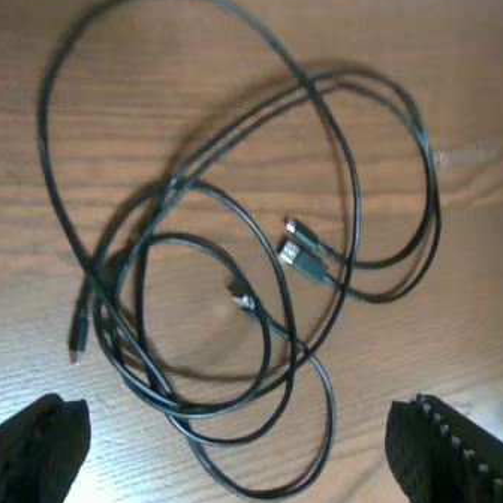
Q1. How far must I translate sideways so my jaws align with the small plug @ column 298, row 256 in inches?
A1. Right: 1.6 inches

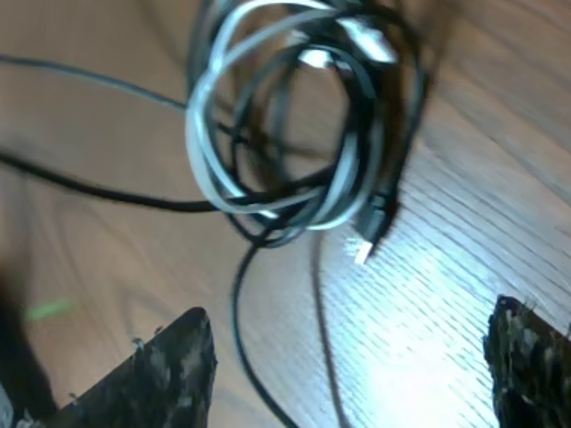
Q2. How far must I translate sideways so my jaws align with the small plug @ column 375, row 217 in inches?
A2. Right: 0.6 inches

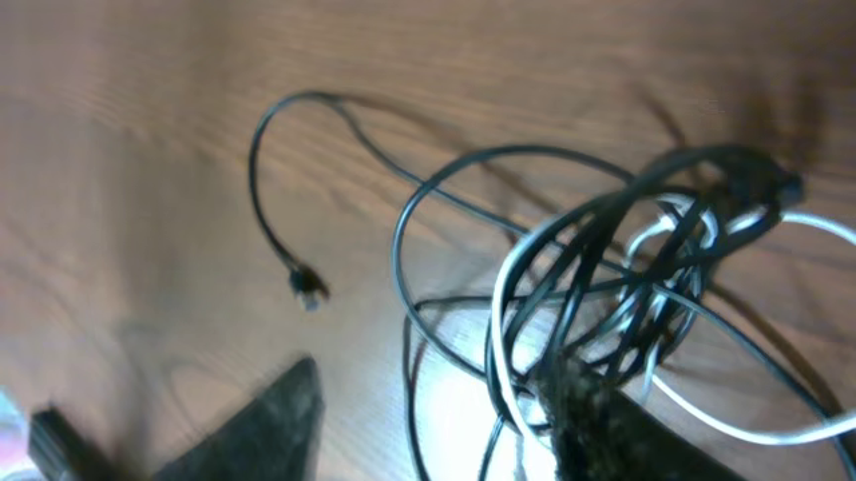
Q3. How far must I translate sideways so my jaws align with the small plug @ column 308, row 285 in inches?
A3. Left: 3.5 inches

